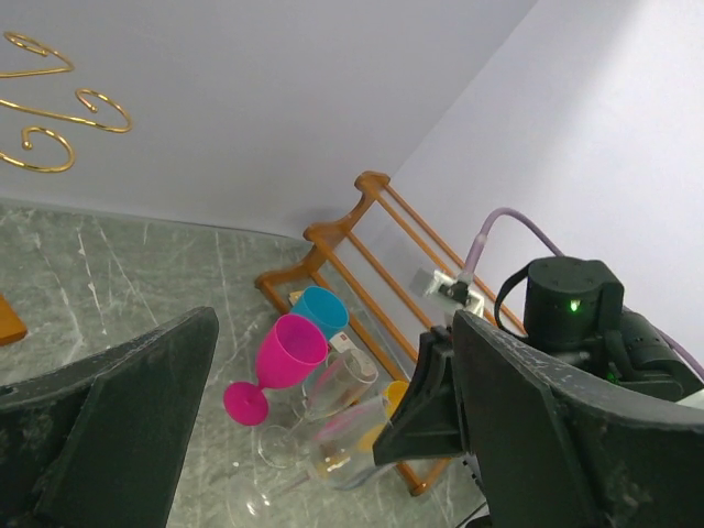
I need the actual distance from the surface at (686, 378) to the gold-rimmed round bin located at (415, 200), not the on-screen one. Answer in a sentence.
The camera can't see the gold-rimmed round bin from here.
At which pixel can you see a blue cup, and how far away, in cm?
(322, 308), 70.9 centimetres
